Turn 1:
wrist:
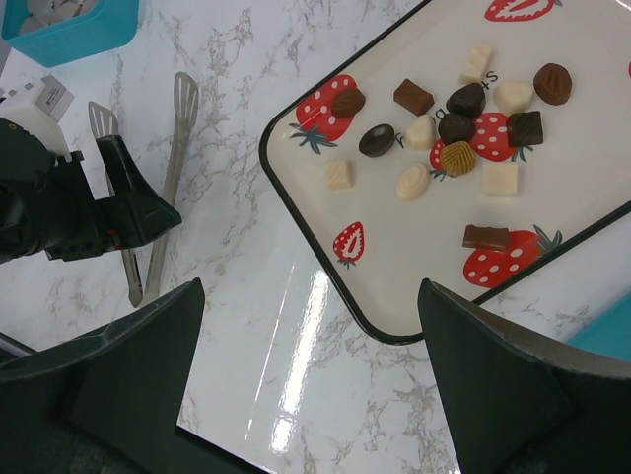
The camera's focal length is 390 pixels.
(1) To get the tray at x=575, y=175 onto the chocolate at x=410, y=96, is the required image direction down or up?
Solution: up
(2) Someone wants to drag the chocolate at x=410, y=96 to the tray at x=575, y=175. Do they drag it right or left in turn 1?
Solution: right
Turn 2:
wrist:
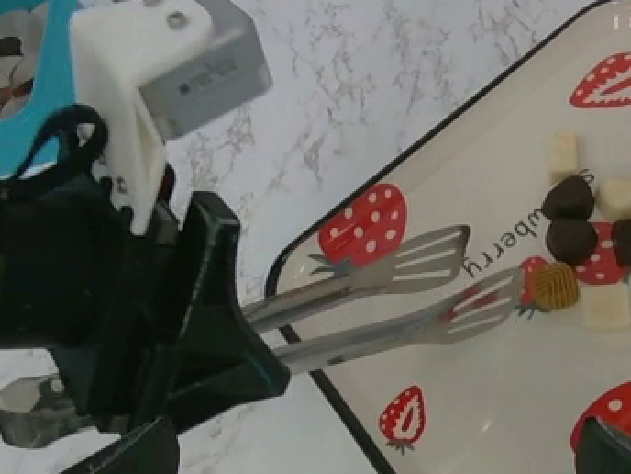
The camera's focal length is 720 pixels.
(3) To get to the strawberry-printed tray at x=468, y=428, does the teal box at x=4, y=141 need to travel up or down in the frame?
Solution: down
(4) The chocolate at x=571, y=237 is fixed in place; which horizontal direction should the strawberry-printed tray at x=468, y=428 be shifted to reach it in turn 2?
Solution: right
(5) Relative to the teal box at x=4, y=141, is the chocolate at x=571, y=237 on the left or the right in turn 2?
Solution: right
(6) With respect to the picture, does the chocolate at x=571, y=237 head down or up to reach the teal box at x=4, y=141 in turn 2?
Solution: up
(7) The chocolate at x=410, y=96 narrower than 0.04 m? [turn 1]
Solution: yes
